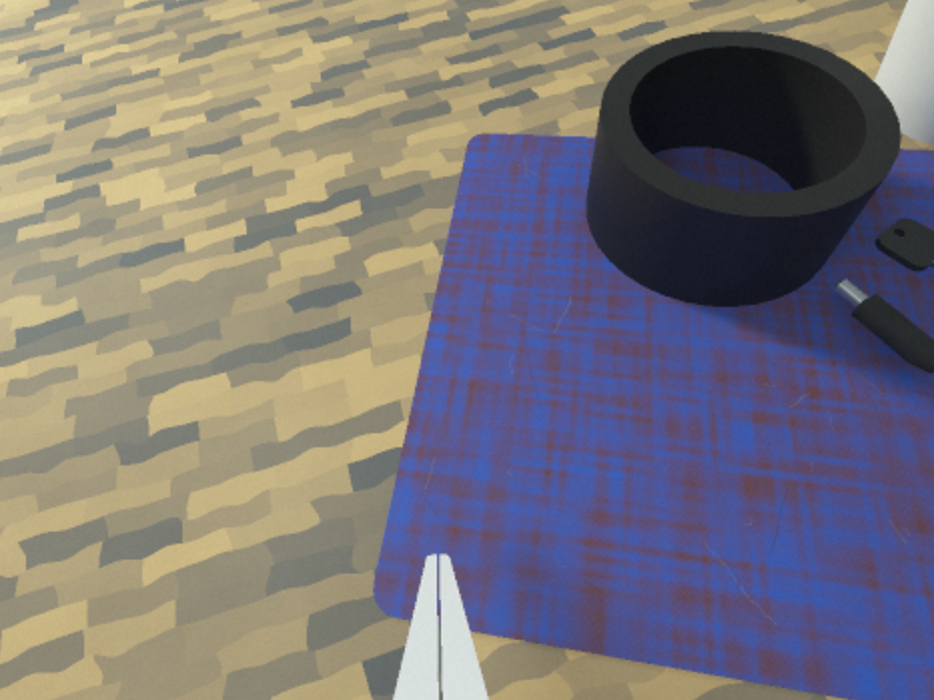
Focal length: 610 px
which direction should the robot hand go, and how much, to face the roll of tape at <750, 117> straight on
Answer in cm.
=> right by 13.0 cm, then up by 9.3 cm
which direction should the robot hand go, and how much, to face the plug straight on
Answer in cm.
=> right by 15.3 cm, then up by 3.3 cm
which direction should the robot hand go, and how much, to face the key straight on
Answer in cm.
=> right by 18.4 cm, then up by 4.9 cm
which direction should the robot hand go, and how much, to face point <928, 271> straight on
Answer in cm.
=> right by 18.2 cm, then up by 4.4 cm
